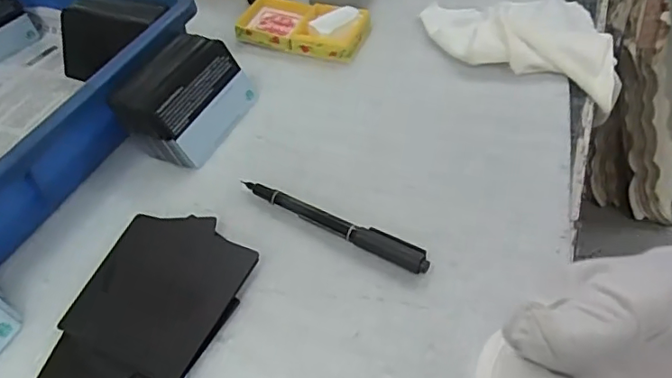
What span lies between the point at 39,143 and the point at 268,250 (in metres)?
0.15

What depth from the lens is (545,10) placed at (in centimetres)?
48.4

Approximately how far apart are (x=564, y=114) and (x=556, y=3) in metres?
0.15

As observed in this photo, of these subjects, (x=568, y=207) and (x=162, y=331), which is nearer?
(x=162, y=331)

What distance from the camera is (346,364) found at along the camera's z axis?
286mm

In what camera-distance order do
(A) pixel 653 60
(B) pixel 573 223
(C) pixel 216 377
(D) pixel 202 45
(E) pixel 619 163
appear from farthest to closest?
(E) pixel 619 163
(A) pixel 653 60
(D) pixel 202 45
(B) pixel 573 223
(C) pixel 216 377

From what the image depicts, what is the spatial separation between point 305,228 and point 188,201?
0.08 m

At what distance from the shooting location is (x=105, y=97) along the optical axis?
360mm

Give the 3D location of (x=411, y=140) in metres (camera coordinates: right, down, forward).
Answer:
(0.053, -0.034, 0.392)

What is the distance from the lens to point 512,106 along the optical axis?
0.40 m

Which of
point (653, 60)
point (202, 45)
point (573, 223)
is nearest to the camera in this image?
point (573, 223)

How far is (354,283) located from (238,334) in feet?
0.23

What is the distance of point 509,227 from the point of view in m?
0.34

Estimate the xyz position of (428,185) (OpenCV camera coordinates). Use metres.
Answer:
(0.061, -0.002, 0.364)

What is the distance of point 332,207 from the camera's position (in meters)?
0.35

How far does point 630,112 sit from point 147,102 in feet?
3.39

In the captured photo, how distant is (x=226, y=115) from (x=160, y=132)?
6.0 cm

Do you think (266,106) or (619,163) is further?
(619,163)

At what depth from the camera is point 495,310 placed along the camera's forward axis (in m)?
0.30

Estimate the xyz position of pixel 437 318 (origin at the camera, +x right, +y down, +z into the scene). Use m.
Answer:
(0.054, 0.069, 0.299)

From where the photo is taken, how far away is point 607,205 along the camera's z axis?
1.32m

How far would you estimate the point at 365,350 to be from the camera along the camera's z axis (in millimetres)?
292

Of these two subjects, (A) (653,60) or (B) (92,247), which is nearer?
(B) (92,247)
